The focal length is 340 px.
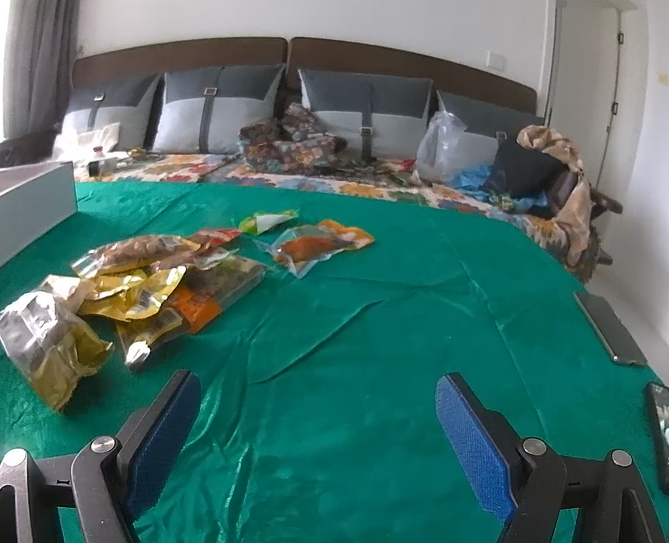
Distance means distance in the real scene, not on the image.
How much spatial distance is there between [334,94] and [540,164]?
2.961ft

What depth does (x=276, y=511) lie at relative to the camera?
0.157 meters

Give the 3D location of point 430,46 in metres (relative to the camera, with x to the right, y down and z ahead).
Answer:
(0.487, -1.101, 1.357)

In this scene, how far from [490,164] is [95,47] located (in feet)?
7.228

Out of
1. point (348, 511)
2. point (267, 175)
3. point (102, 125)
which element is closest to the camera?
point (348, 511)

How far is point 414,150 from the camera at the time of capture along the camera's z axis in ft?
4.421

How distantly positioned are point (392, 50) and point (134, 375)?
5.368ft

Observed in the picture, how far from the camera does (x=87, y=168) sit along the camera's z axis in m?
0.980

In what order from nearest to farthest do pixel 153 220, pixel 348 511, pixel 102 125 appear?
pixel 348 511 → pixel 153 220 → pixel 102 125

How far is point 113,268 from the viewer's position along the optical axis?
300mm

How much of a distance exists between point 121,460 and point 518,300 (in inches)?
17.68

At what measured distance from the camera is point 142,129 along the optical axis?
4.392 ft

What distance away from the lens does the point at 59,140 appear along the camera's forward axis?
3.972ft

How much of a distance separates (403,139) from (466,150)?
10.71 inches

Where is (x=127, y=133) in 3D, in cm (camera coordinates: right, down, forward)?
(-95.2, -65.6, 128.4)

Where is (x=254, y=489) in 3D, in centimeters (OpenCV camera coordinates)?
(-4.6, 12.8, 16.7)

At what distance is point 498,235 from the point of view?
0.621 metres

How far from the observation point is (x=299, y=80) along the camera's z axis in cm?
135.4

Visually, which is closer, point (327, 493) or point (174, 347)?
point (327, 493)

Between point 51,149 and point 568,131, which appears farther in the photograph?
point 568,131

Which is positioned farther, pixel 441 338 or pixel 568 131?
pixel 568 131

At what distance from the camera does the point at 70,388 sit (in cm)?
17.3

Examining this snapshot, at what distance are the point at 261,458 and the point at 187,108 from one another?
1.486 m
